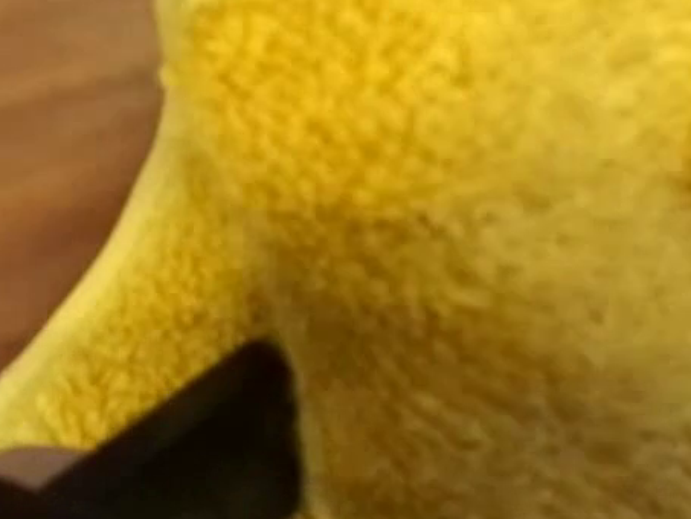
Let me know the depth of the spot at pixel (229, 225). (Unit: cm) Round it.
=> 14
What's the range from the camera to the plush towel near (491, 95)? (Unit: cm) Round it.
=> 13
